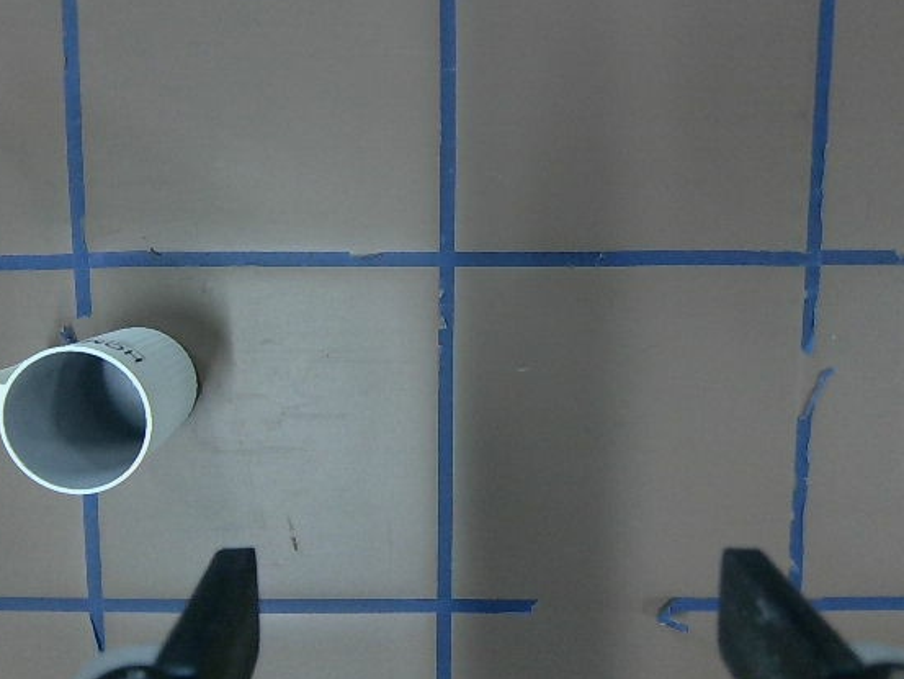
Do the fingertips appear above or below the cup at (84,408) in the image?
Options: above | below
below
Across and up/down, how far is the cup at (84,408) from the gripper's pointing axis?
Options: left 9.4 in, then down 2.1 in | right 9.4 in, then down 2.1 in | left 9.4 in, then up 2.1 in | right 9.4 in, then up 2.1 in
left 9.4 in, then down 2.1 in
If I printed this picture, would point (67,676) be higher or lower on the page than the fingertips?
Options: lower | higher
lower
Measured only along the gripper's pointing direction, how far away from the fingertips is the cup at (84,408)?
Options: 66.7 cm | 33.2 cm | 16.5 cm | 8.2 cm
33.2 cm
